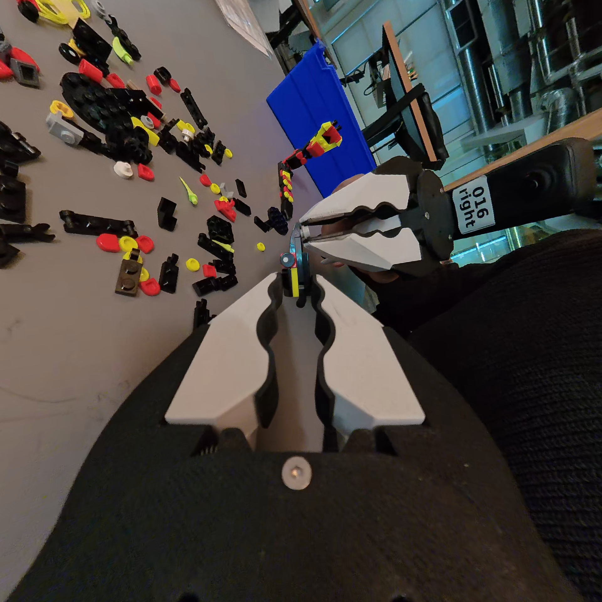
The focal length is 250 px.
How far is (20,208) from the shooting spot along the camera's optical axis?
92 mm

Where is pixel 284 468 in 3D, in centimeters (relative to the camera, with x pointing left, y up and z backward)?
(0.3, -3.4, -5.1)

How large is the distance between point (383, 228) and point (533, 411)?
0.160 m

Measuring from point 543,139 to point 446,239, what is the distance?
3.046 m

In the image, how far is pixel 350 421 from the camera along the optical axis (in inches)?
2.70

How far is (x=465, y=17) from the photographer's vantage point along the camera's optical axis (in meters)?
4.364

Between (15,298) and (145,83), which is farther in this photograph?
(145,83)

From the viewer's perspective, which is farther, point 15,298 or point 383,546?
point 15,298

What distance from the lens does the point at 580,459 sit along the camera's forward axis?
139 mm

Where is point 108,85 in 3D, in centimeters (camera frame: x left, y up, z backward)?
(11.3, 12.7, -14.9)

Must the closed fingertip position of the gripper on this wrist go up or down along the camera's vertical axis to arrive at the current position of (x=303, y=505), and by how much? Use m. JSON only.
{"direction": "down", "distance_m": 0.051}

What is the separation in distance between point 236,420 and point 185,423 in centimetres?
1.2

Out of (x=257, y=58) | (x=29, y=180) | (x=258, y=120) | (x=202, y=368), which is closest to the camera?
(x=202, y=368)

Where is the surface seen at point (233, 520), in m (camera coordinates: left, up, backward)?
(0.012, -0.038, -0.044)

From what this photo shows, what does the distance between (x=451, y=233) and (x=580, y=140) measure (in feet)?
0.283

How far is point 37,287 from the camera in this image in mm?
91

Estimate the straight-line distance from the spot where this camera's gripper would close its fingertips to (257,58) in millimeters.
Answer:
501

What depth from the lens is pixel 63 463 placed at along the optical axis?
0.082 meters

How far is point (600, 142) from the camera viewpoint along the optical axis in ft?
7.160

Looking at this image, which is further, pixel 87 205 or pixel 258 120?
pixel 258 120

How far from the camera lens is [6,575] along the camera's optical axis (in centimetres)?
6.6

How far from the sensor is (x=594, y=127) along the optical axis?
6.657 ft

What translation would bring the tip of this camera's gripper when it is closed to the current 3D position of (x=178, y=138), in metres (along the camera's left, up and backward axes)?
(0.090, 0.105, -0.033)

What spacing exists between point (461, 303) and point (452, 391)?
0.269 metres

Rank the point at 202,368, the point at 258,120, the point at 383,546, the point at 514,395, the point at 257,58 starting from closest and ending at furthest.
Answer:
the point at 383,546 → the point at 202,368 → the point at 514,395 → the point at 258,120 → the point at 257,58

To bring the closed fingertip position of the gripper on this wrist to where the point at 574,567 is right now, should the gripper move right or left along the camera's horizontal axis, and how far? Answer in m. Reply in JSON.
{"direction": "right", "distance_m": 0.132}

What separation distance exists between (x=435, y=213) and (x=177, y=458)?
0.749 ft
